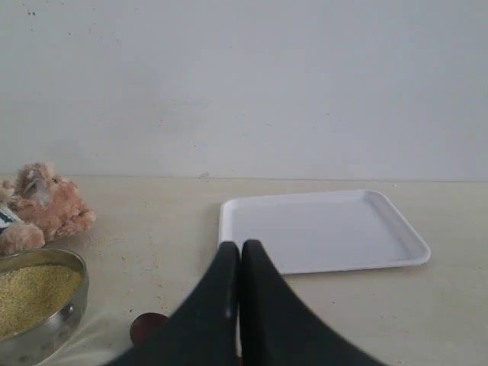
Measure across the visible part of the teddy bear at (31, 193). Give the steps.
Actual size ≈ 11.1 cm
Edges: (22, 168), (50, 241)
Apparent size = √((50 − 22)² + (241 − 168)²) = 78 px
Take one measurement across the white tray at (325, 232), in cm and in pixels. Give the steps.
Actual size ≈ 26.4 cm
Edges: (219, 238), (411, 226)
Apparent size = √((411 − 219)² + (238 − 226)²) = 192 px
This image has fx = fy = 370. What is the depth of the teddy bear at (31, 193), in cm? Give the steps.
Depth = focal length × actual size ÷ apparent size = 370 × 11.1 ÷ 78 = 52.7 cm
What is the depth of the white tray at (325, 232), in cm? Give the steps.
Depth = focal length × actual size ÷ apparent size = 370 × 26.4 ÷ 192 = 50.9 cm
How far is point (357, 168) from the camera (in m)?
0.673
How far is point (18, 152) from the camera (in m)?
0.792
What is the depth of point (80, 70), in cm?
68.9
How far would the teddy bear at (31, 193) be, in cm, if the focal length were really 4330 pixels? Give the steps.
Depth = focal length × actual size ÷ apparent size = 4330 × 11.1 ÷ 78 = 616.2 cm
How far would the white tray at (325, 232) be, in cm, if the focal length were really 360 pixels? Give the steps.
Depth = focal length × actual size ÷ apparent size = 360 × 26.4 ÷ 192 = 49.5 cm
